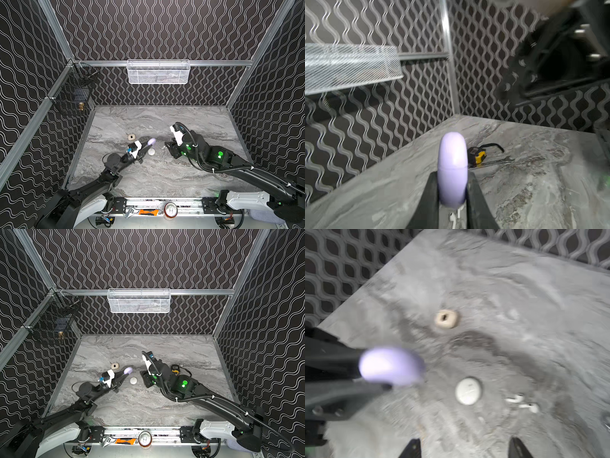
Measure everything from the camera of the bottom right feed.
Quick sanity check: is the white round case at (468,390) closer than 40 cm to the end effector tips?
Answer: yes
